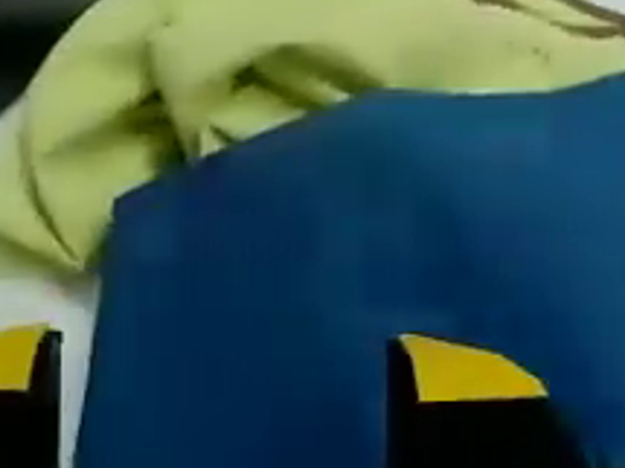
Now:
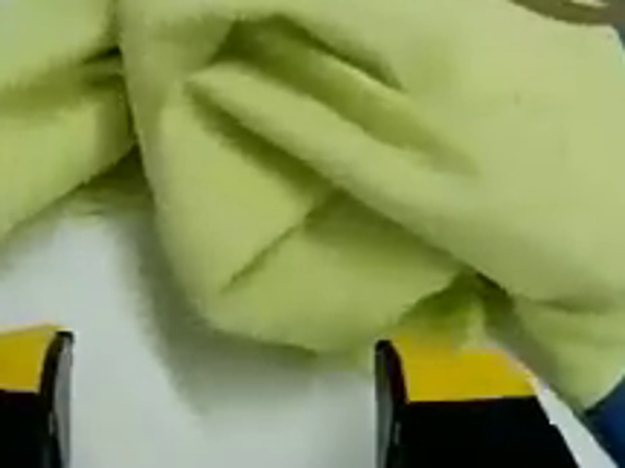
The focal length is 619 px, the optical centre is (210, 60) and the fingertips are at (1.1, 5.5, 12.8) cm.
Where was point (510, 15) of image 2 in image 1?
[519, 40]
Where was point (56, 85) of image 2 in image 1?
[112, 128]
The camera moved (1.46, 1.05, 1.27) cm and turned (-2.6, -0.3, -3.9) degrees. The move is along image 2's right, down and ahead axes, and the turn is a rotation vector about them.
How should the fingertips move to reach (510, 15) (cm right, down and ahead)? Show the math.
Match in image 1: (519, 40)
Lens distortion: too large to triangulate
Depth ≈ 25.1 cm
Right of the camera ≈ 13.3 cm
Down from the camera ≈ -2.0 cm
Offset = (right, down, depth) - fingertips = (13.3, -2.0, 25.1) - (1.1, 5.5, 12.8) = (12.2, -7.5, 12.3) cm
Is that point where the fingertips would close? no
